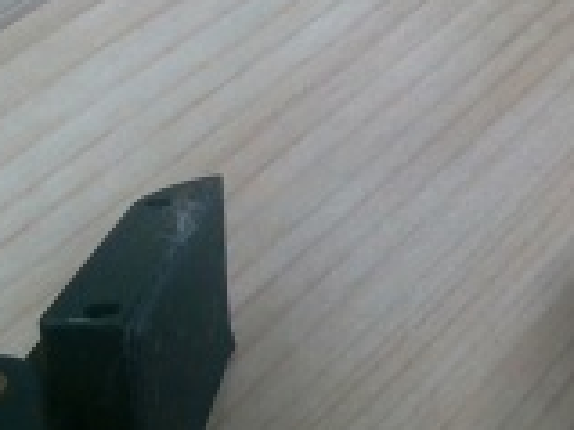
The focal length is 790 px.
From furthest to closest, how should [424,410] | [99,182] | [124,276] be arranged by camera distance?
[99,182] > [424,410] > [124,276]

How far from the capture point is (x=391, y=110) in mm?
125

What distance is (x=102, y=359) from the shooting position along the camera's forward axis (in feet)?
0.219

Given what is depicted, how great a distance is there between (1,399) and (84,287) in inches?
0.48

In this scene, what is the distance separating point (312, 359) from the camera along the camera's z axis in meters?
0.107

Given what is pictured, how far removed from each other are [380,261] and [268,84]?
1.44 inches

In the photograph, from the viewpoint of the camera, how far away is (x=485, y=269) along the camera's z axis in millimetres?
111

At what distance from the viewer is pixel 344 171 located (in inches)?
4.75

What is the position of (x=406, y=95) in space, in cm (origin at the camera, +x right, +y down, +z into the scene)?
(2.0, -1.9, 12.7)

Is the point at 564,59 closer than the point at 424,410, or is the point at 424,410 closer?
the point at 424,410

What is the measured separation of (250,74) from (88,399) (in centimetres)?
7.5

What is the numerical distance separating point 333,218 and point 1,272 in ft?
0.159

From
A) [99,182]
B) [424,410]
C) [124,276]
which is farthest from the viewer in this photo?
[99,182]

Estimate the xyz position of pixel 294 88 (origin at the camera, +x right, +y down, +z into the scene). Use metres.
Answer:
(0.001, -0.021, 0.129)

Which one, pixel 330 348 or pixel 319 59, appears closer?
pixel 330 348

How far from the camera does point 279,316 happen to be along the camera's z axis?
0.362 feet

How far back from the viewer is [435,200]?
0.384 ft

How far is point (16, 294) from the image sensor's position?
0.377ft

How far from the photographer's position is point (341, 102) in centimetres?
12.7

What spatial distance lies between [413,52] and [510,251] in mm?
39

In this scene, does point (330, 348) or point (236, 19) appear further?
point (236, 19)

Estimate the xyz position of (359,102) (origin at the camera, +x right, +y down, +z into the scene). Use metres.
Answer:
(0.012, -0.018, 0.127)
